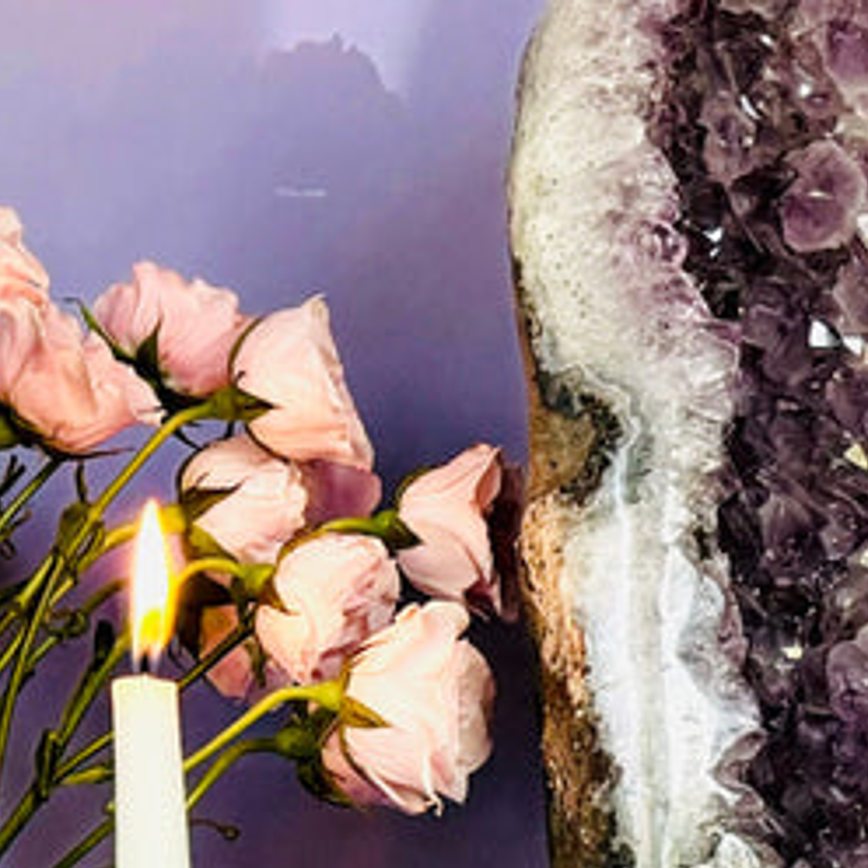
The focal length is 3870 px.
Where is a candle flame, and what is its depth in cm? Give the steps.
Position in the image: (148, 589)
Opposite edges: (148, 663), (152, 502)
Span in pixels = √((152 − 148)² + (663 − 502)²) = 161 px
Real span ≈ 3.3 cm
Depth = focal length × real span ÷ span in pixels = 3870 × 3.3 ÷ 161 = 79.3 cm
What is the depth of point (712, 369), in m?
0.803
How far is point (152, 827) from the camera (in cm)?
76.5
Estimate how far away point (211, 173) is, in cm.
101.1
